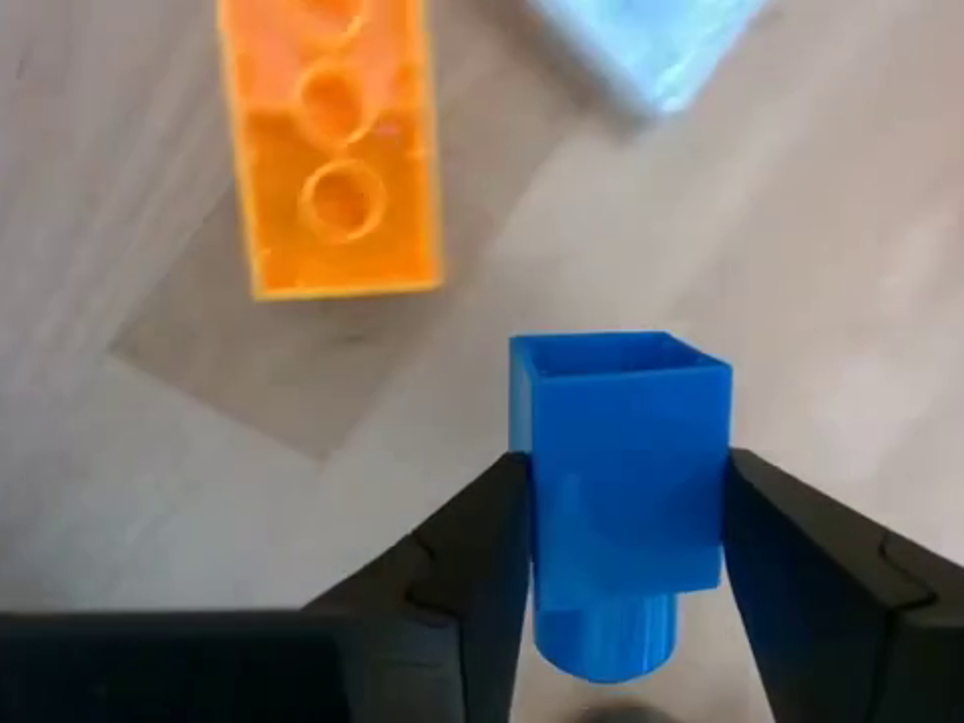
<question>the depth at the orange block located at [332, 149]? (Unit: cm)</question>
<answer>10.6 centimeters</answer>
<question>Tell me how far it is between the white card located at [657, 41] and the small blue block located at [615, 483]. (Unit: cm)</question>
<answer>8.5 centimeters</answer>
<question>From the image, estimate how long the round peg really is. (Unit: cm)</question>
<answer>2.2 centimeters</answer>
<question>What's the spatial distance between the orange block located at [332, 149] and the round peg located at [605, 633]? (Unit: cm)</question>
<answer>8.9 centimeters</answer>
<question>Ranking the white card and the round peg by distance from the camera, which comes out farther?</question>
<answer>the white card</answer>
